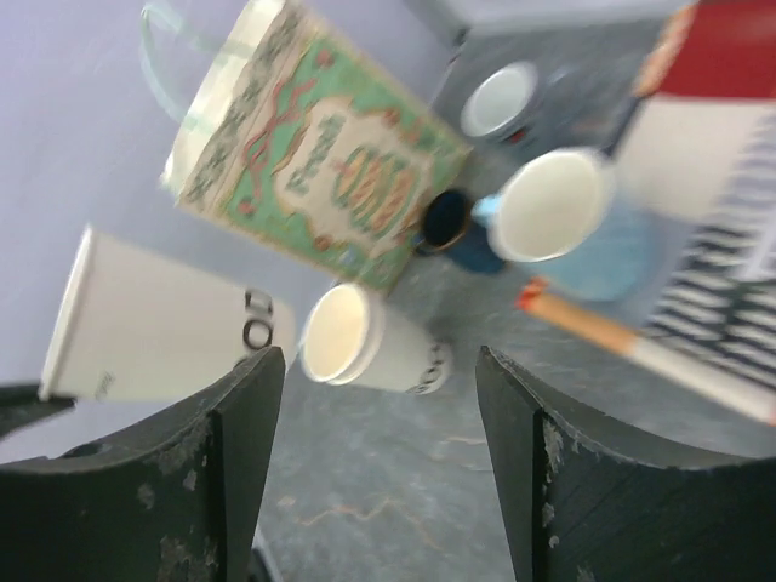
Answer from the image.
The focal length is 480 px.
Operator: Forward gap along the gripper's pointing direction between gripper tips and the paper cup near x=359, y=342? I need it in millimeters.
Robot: It's 139 millimeters.
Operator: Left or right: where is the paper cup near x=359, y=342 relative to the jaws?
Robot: Looks like left.
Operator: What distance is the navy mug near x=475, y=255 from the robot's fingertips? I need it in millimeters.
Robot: That's about 302 millimeters.
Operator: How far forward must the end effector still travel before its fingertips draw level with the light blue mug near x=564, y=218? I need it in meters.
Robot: Roughly 0.16 meters.
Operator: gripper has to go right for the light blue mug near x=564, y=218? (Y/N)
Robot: Y.
